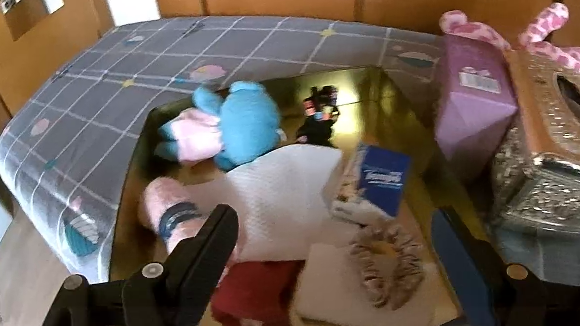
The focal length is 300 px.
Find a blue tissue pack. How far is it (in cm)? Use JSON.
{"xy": [373, 179], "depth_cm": 25.0}
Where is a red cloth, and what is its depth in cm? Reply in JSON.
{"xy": [252, 297], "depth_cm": 17.3}
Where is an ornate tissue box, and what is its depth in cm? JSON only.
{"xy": [559, 163], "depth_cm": 17.1}
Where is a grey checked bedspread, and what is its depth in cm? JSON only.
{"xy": [88, 148], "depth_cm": 33.1}
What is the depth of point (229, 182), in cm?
26.2
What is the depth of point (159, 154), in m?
0.296
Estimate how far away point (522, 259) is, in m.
0.212
